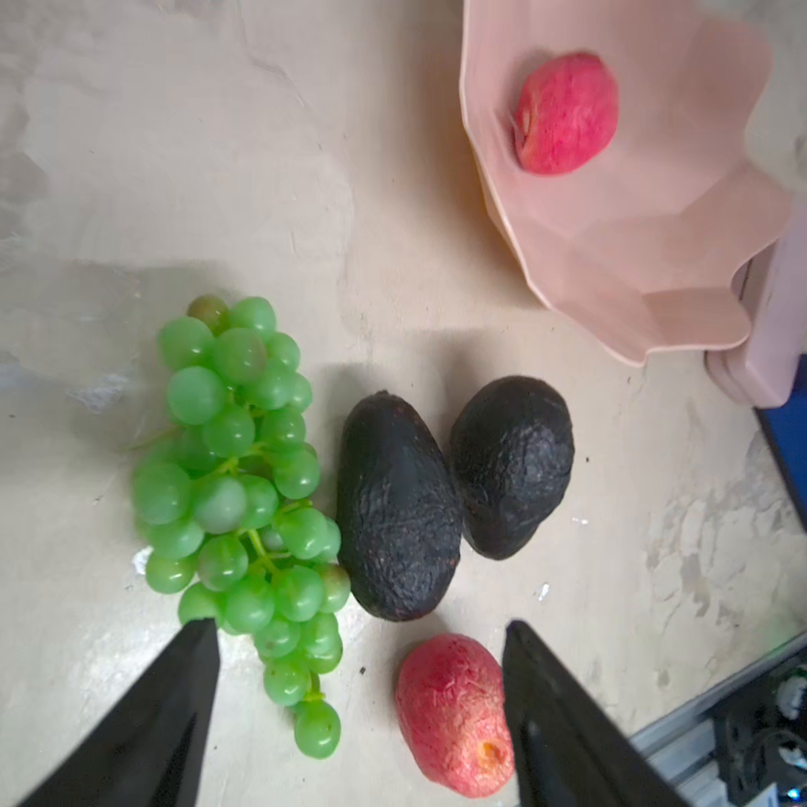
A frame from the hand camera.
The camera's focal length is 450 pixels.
Query: Which side of the dark bumpy avocado at (397, 494) would I tap, left or right as seen in the image, to move it farther from the red apple at (567, 113)?
Result: right
Query: After a horizontal flip (left swapped with right), which half of the image would the part of the pale-pink scalloped fruit bowl at (630, 237) be in, right or left?
Result: left
Query: Numbering the items starting from the image's left edge, which gets number 1, the dark bumpy avocado at (397, 494) or the red apple at (567, 113)?
Result: the dark bumpy avocado
Query: For the pale-pink scalloped fruit bowl at (630, 237) to come early in a sideways sweep across the picture, which side should the sweep start on, right or left?
Result: right
